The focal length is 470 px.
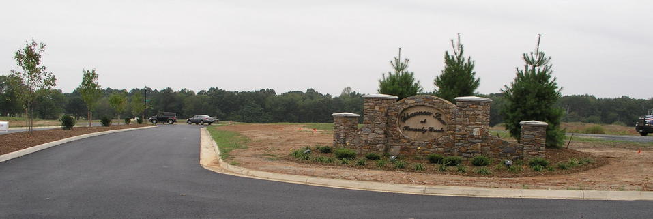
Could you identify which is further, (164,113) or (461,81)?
(164,113)

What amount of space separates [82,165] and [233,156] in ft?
14.4

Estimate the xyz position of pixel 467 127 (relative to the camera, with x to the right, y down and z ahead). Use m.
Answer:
(4.01, 0.53, 13.47)

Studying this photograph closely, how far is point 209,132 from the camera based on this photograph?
33281 mm

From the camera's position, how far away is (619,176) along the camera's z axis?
11375 millimetres

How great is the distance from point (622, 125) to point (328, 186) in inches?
2696

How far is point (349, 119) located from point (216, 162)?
455cm

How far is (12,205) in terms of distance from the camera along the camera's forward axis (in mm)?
7574

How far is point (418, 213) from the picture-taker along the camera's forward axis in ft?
24.4

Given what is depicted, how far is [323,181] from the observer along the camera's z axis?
10.6m

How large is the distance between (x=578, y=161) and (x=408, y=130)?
4.87 metres

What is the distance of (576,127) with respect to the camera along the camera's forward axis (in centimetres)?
4928

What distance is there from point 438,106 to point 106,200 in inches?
371

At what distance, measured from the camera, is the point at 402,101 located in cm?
1463

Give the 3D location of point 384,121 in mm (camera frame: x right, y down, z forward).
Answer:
(1791, 358, 14578)

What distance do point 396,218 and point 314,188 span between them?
3051 millimetres

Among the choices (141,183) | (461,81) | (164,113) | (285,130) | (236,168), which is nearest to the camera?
(141,183)

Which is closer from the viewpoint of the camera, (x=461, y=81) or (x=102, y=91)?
(x=461, y=81)

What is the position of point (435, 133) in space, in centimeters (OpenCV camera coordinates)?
(328, 72, 1416)

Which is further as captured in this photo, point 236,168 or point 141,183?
point 236,168

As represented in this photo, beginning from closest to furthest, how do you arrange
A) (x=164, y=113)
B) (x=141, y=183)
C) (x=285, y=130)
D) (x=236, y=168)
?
(x=141, y=183) < (x=236, y=168) < (x=285, y=130) < (x=164, y=113)

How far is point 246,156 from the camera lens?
1557 centimetres

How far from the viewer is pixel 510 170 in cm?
1227
